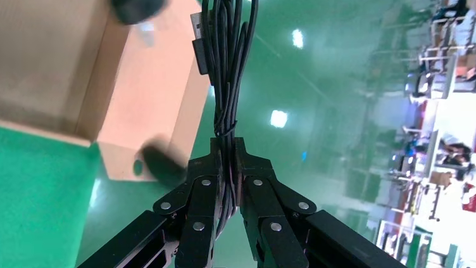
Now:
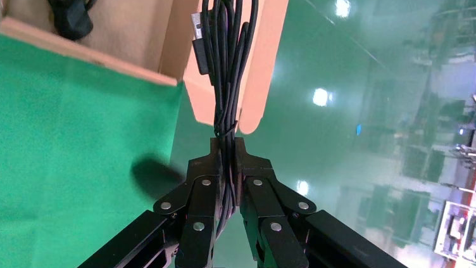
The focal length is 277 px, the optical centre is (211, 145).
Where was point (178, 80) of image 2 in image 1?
[91, 142]
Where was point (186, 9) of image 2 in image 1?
[105, 72]
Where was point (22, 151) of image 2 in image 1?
out of view
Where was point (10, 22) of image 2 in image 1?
out of view
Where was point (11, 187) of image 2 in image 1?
out of view
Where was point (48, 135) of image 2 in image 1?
out of view
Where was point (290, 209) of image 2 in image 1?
on the gripper
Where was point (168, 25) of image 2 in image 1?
[88, 83]
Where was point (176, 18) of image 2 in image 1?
[96, 78]
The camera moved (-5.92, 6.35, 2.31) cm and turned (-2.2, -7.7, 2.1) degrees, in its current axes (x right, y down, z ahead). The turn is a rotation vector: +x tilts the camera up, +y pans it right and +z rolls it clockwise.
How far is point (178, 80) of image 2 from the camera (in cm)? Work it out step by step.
Same point in image 1: (91, 142)
Lens distortion: small
Without the rotation = (91, 142) rotated by (2.2, 7.7, -2.1) degrees = (133, 135)
Shift in y = 135 - 80 = 55 px
Pixels from centre = 135 - 145 = -10 px
Depth = (focal length × move down - pixels from centre × move ahead) / shift = (277 × 6.35 - (-10) × 2.31) / 55 = (1758.95 - (-23.1)) / 55 = 1782.05 / 55 = 32.4 cm
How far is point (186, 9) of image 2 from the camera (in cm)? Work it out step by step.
Same point in image 1: (105, 72)
Lens distortion: small
Without the rotation = (105, 72) rotated by (2.2, 7.7, -2.1) degrees = (142, 67)
Shift in y = 67 - 9 = 58 px
Pixels from centre = 67 - 145 = -78 px
Depth = (focal length × move down - pixels from centre × move ahead) / shift = (277 × 6.35 - (-78) × 2.31) / 58 = (1758.95 - (-180.18)) / 58 = 1939.13 / 58 = 33.4 cm
